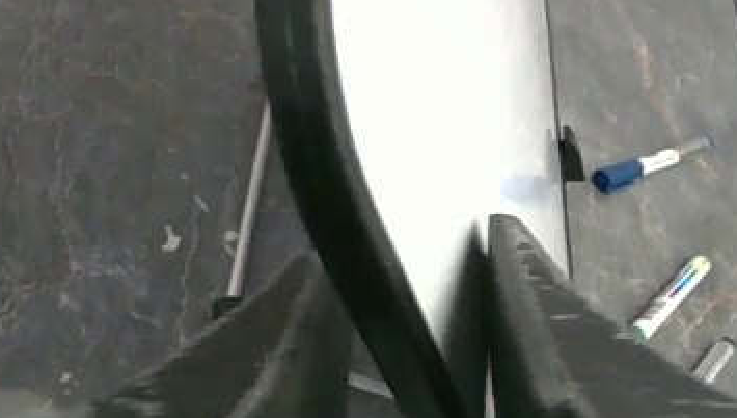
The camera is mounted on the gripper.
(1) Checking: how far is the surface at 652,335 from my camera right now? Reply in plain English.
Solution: About 44.8 centimeters.
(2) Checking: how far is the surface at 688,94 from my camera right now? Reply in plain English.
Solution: About 63.0 centimeters.
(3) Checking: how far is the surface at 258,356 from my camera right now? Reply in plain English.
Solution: About 9.1 centimeters.
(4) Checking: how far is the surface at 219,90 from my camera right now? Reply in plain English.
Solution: About 38.8 centimeters.
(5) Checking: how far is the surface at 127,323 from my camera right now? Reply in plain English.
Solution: About 30.6 centimeters.
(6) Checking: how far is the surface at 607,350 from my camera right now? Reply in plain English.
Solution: About 9.0 centimeters.
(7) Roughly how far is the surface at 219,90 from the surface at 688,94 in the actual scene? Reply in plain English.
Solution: They're about 38.3 centimeters apart.
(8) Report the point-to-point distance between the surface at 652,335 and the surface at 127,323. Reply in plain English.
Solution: About 26.4 centimeters, straight-line.
